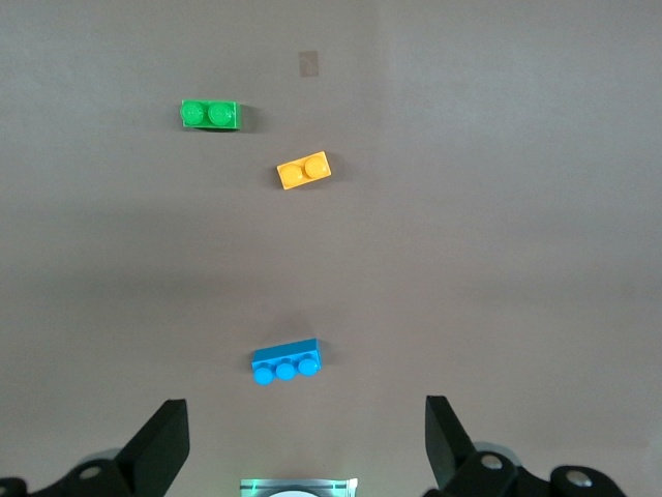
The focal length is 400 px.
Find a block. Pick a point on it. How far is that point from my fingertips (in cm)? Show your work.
Where the fingertips would meet: pixel (309, 404), depth ≈ 16.4 cm
Block: pixel (286, 361), depth ≈ 55.7 cm
Ahead = object depth − fingertip depth = 55.7 − 16.4 = 39.3 cm
Right of the fingertips ≈ -5.7 cm
Down from the fingertips ≈ 8.9 cm
Total distance = √(ahead² + right² + down²) = √(39.3² + (-5.7)² + 8.9²) = 40.7 cm
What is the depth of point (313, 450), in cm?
65.8
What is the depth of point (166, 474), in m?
0.132
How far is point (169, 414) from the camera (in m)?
0.138
